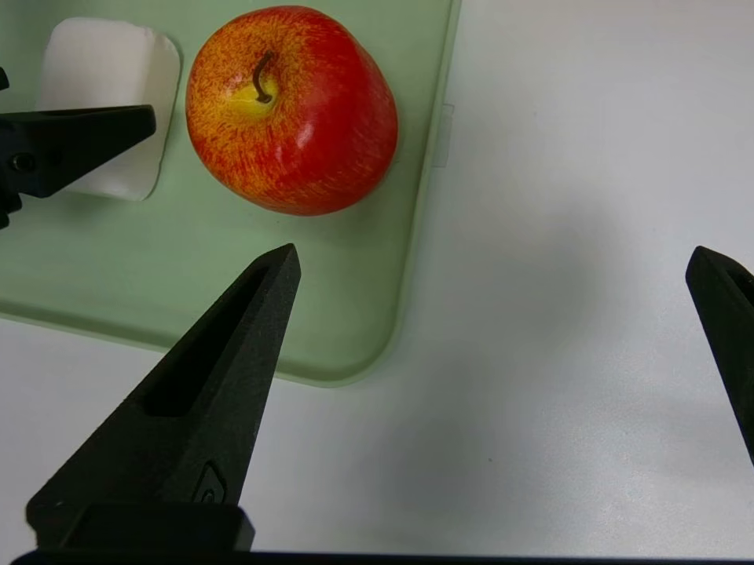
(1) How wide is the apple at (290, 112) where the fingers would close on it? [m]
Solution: 0.073m wide.
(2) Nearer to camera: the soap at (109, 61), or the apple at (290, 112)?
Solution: Pretty sure it's the apple.
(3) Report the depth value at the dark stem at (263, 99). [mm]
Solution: 192mm.
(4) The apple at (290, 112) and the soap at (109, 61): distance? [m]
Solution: Approximately 0.140m.
